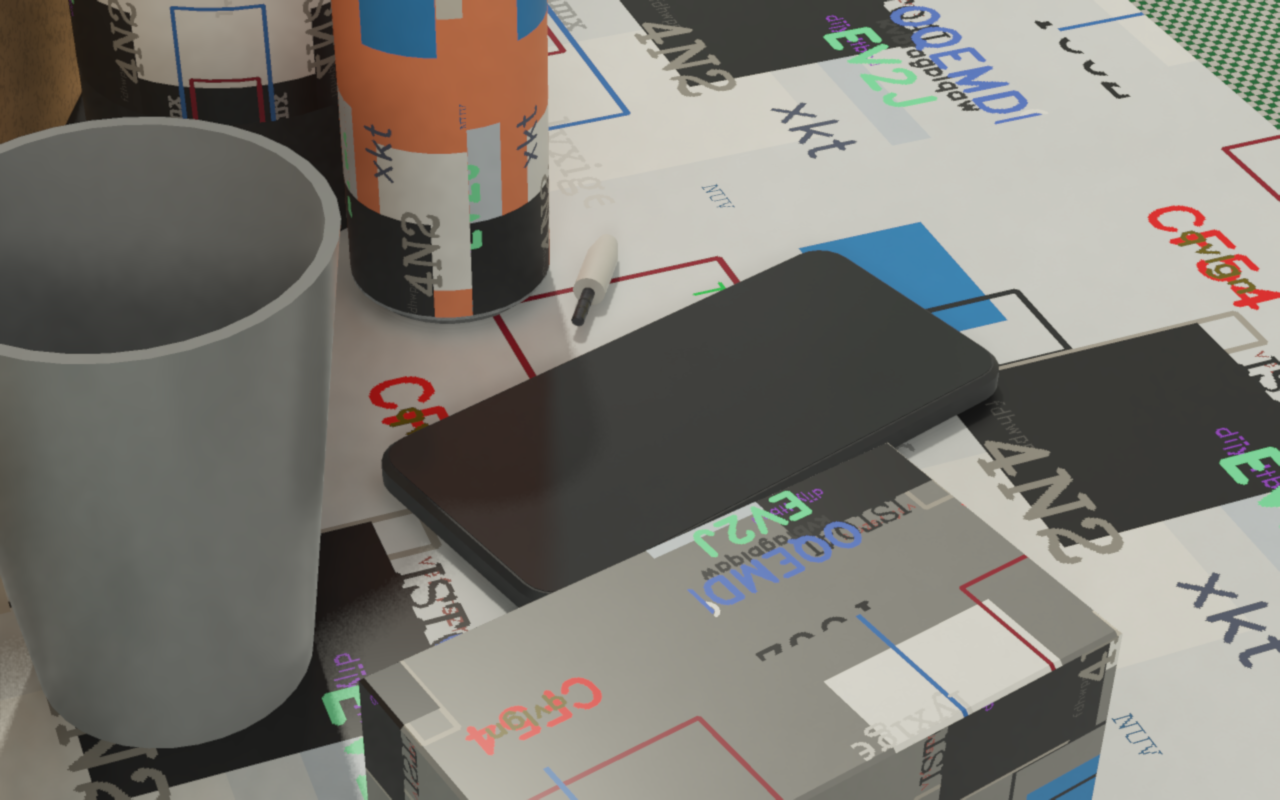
The range offset of the plug at pixel <594, 276> beyond the cup at pixel <166, 442> is 18.6 cm.
For pixel <1073, 746> versus pixel <419, 39>, closer to the camera is pixel <1073, 746>.
A string stretched from the phone at pixel <684, 422> to the cup at pixel <166, 442> would measure 16.9 cm.
The picture puts pixel <1088, 584> at a depth of 55.1 cm.
